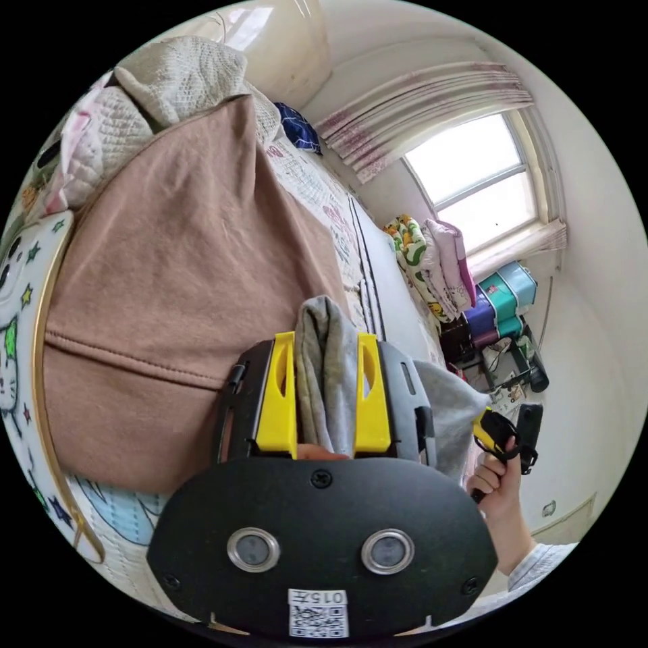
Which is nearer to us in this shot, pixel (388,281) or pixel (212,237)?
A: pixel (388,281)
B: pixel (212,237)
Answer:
B
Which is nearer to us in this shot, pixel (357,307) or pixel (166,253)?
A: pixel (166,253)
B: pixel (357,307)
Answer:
A
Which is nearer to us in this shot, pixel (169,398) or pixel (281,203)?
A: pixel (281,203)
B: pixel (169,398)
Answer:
B
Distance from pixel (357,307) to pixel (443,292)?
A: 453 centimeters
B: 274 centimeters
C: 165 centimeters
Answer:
C
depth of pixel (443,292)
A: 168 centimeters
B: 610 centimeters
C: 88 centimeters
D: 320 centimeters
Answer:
A
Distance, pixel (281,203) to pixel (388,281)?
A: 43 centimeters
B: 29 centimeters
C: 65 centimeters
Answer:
C
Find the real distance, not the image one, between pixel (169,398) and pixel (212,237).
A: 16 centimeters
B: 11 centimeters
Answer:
A
